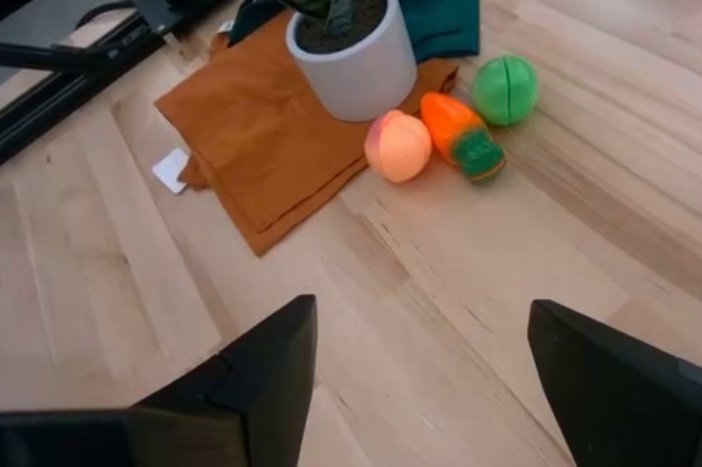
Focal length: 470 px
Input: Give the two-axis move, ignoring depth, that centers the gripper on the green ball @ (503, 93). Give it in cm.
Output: right by 8.2 and up by 3.6
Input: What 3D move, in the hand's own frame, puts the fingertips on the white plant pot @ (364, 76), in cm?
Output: left by 1.9, up by 4.7 and forward by 29.6
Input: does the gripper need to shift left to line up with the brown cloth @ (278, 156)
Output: Yes
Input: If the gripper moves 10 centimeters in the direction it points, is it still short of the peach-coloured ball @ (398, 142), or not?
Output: Yes
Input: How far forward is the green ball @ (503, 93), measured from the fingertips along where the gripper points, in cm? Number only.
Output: 25.4
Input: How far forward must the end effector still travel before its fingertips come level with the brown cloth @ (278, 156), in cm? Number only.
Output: 32.1
